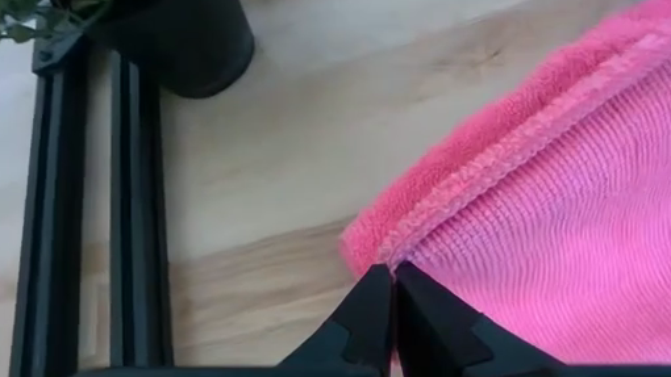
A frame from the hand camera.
Prompt: How far would I have to move to get from the surface at (200, 65) to the surface at (249, 120) in a straight line? Give it in cm. Leave out the unit.
Response: 4.1

Prompt: the surface at (295, 241) further than 10 centimetres from cam
Response: yes

Prompt: What's the camera depth reading for the surface at (157, 42)? Give it in cm. Leave out the unit.
Response: 22.3

